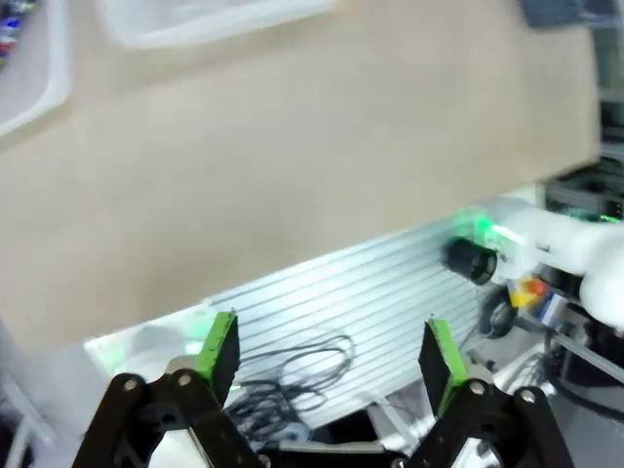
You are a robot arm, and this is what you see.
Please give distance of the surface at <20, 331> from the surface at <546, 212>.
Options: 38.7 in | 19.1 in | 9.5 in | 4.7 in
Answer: 38.7 in
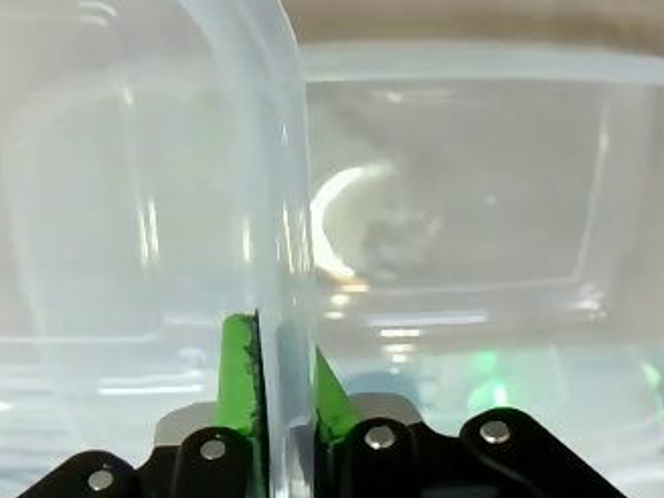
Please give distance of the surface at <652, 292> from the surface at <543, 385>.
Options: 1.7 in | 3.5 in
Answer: 3.5 in
